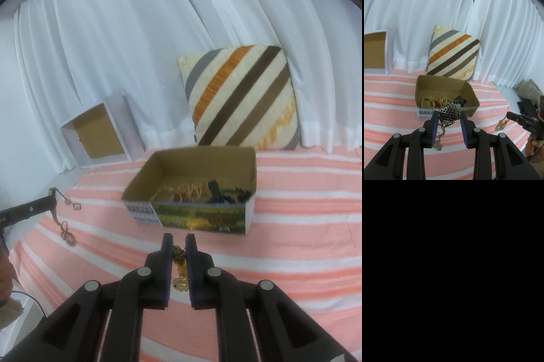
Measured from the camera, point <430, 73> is 60 cm away.
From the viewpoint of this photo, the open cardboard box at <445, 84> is 49 cm away.
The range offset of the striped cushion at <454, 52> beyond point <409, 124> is 28 cm.
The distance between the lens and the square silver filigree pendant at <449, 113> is 11 cm.
